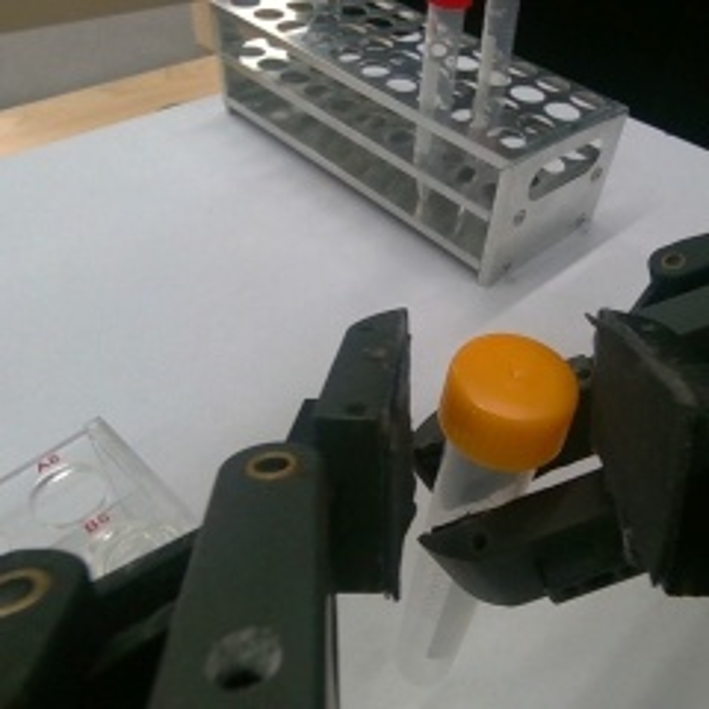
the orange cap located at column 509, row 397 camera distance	3.9 inches.
